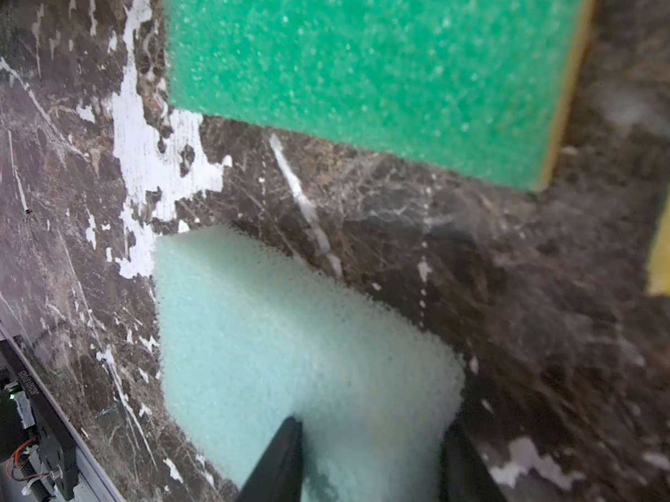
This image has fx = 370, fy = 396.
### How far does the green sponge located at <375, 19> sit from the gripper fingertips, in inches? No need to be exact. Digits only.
4

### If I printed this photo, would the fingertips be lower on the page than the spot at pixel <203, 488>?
no

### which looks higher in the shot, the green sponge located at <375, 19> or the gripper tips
the green sponge located at <375, 19>

